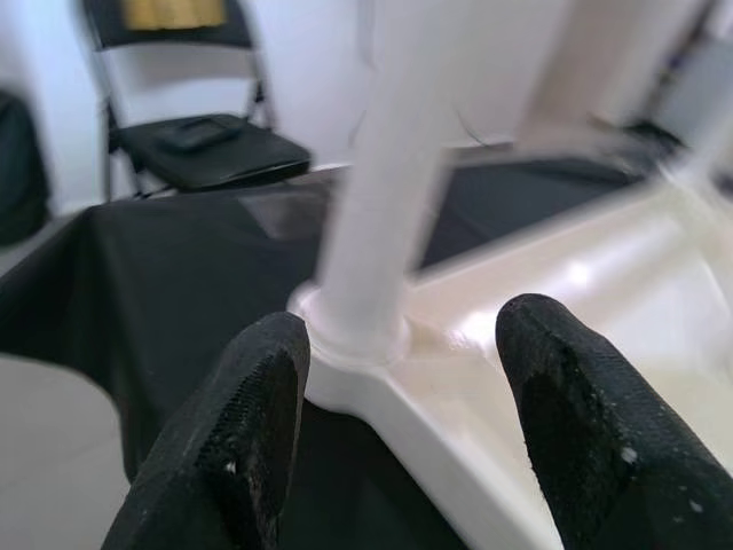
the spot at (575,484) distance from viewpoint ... 68mm.
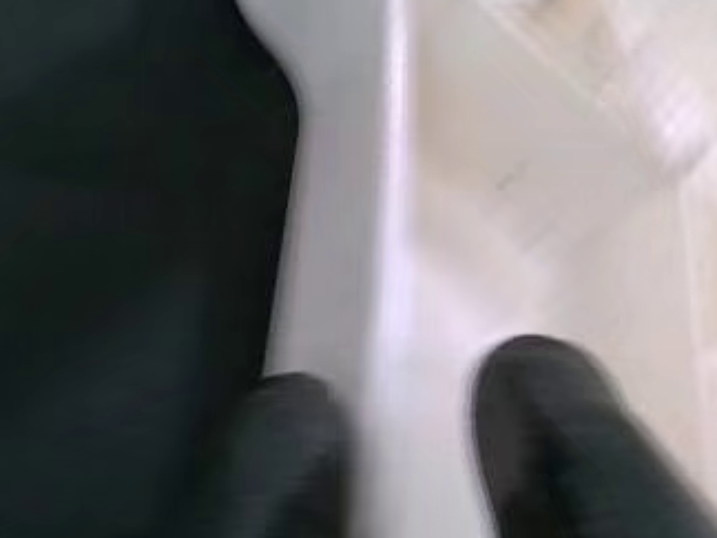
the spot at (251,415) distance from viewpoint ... 89mm.
